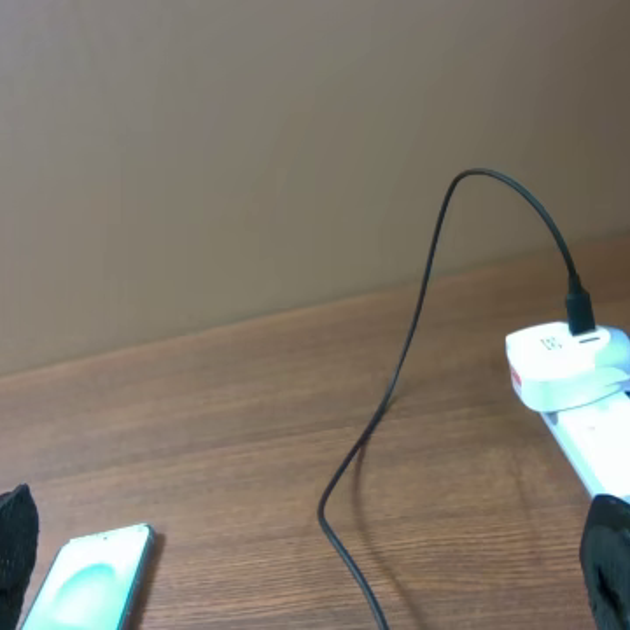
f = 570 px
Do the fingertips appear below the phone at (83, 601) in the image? no
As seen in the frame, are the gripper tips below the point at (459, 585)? no
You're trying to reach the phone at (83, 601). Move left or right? left
